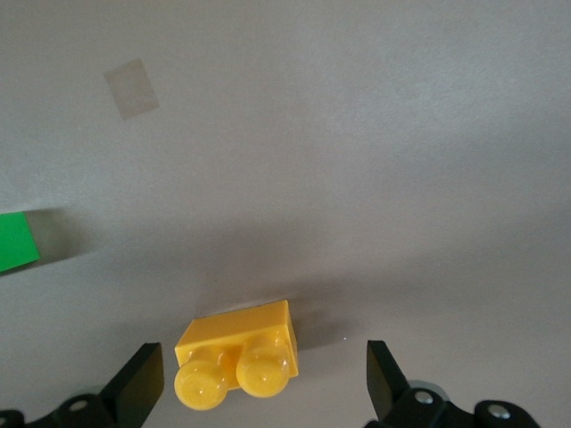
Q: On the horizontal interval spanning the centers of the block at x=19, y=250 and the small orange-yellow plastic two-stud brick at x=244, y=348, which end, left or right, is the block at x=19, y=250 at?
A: left
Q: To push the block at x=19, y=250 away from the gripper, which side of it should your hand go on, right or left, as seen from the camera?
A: right
